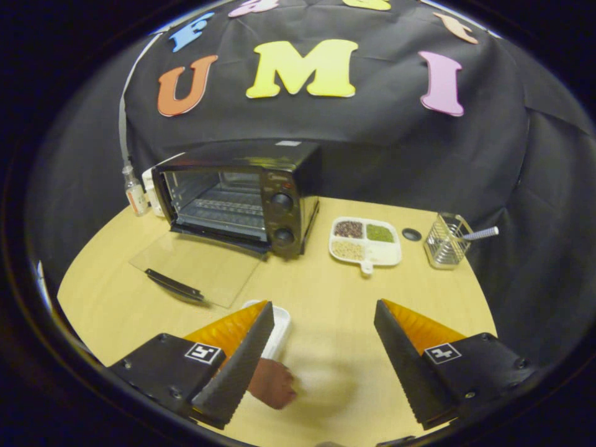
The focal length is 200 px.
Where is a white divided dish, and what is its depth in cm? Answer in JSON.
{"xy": [378, 253], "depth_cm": 40.8}
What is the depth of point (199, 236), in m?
0.39
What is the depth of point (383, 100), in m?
0.49
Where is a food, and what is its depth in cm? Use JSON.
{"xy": [347, 250], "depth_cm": 40.9}
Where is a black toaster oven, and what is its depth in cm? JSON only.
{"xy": [237, 187], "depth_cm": 55.5}
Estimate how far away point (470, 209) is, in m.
0.68
